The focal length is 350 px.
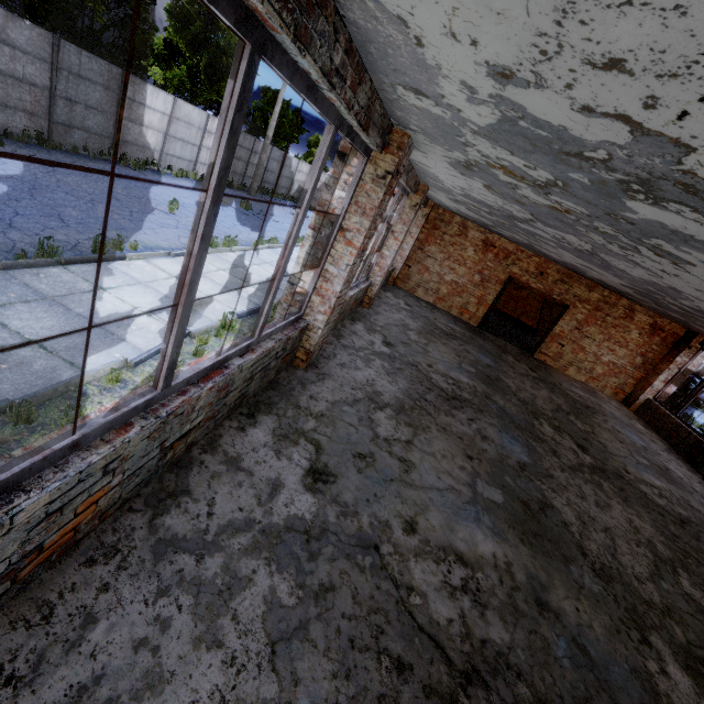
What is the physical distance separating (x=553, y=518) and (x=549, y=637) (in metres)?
1.85

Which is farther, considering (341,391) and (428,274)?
(428,274)

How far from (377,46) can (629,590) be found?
573 centimetres

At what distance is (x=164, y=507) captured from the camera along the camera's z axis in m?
2.54

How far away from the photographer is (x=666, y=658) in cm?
336

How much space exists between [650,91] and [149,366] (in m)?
6.17

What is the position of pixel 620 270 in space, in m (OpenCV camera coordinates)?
(4.63, -1.41, 6.06)

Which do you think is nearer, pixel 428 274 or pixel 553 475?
pixel 553 475

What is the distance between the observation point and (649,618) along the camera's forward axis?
147 inches

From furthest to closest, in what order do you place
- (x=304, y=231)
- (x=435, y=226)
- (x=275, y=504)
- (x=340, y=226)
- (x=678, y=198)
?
(x=304, y=231), (x=435, y=226), (x=340, y=226), (x=275, y=504), (x=678, y=198)

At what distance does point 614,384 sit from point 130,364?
600 inches

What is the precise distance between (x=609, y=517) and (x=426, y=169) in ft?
20.0

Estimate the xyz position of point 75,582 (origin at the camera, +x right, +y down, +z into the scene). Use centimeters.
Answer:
(-155, 129, 197)

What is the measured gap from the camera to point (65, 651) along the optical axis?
5.67ft

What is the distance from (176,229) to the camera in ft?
39.4

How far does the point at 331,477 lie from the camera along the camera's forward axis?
3.49 meters

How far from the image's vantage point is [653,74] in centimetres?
120

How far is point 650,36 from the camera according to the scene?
3.46ft

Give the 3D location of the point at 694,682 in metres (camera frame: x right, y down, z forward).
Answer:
(3.17, 3.06, 3.25)

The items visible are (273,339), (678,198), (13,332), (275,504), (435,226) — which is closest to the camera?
(678,198)

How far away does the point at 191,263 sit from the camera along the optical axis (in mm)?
1998

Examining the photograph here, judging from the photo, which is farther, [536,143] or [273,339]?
[273,339]

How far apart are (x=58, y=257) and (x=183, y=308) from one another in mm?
6906
